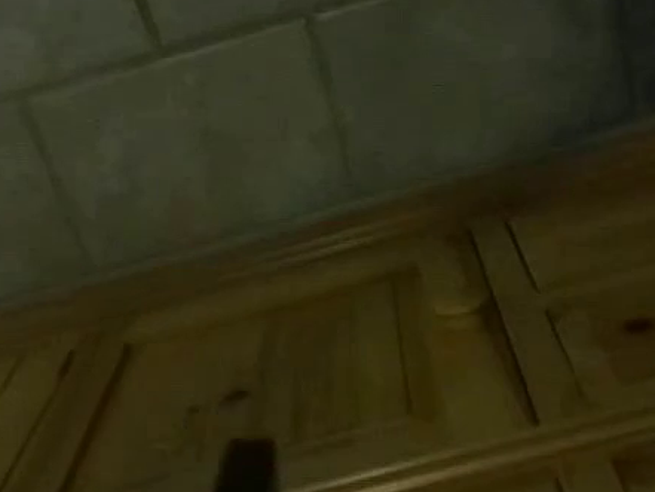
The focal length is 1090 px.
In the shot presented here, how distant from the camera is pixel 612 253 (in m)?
0.865

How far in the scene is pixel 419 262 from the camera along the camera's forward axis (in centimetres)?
98.2

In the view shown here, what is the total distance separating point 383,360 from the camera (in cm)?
81.0

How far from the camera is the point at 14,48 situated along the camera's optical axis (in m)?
1.132

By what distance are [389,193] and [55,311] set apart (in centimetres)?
36.7

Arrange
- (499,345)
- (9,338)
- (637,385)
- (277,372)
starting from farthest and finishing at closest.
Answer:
1. (9,338)
2. (277,372)
3. (499,345)
4. (637,385)

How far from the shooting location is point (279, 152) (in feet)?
3.813

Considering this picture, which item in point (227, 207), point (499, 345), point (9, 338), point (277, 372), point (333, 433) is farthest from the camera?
point (227, 207)

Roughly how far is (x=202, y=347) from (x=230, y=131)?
296mm

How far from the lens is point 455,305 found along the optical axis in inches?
33.96

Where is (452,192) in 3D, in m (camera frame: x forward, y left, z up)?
(1.092, -0.125, 0.052)

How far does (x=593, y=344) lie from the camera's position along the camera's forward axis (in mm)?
734

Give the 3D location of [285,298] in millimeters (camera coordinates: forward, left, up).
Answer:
(994, 38, -48)

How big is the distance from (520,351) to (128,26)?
57.5 centimetres

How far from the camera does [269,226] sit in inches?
46.25

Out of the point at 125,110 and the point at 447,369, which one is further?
the point at 125,110

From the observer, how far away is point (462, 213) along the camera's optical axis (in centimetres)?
106.1

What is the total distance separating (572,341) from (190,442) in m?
0.280

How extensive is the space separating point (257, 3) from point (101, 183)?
0.251m

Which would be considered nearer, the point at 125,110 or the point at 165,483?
the point at 165,483

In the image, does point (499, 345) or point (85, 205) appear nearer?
point (499, 345)

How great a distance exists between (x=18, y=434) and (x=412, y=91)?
1.734 ft

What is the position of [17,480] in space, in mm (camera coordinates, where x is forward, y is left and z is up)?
(799, 228, -173)
